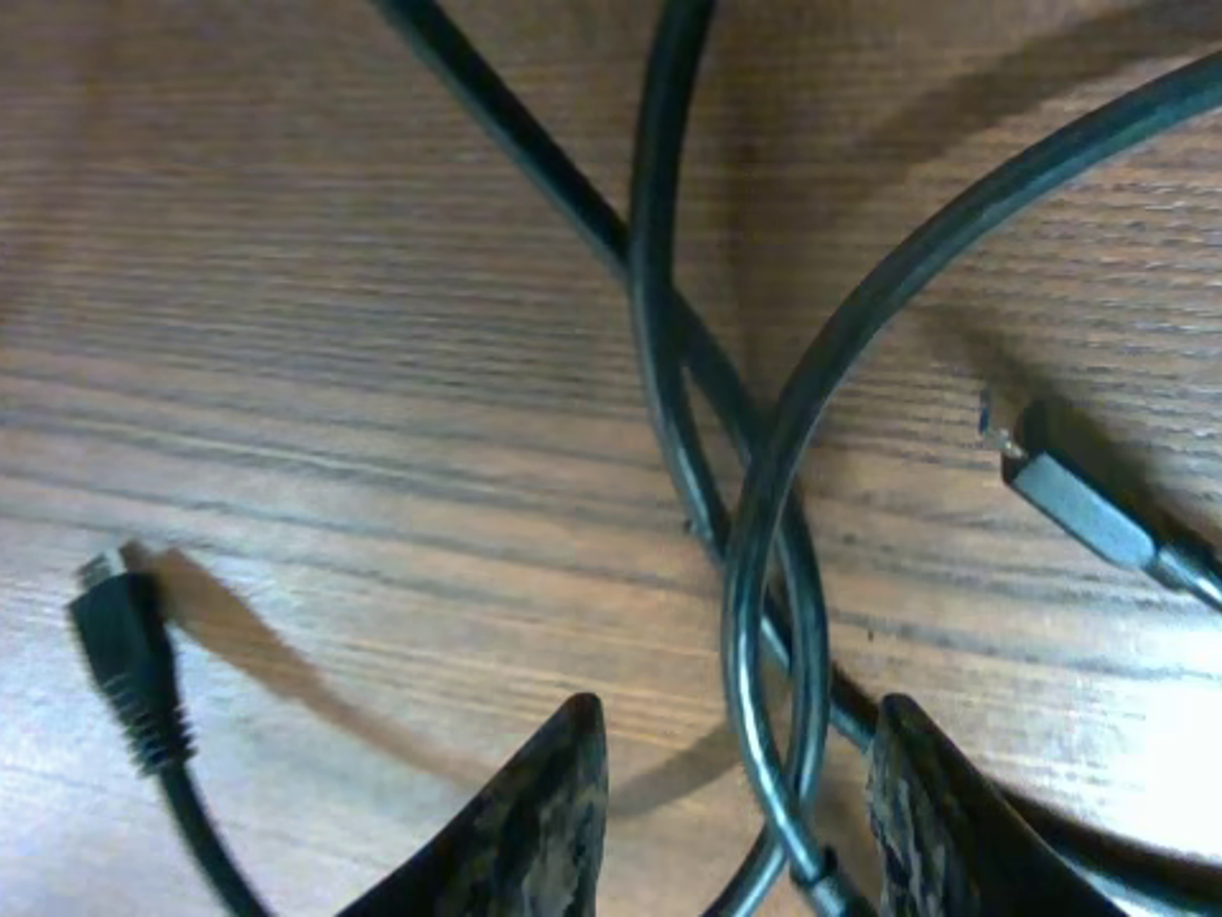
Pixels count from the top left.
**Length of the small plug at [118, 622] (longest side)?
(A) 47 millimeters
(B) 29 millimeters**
A

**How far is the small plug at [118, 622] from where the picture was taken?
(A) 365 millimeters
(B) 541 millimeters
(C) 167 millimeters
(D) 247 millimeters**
C

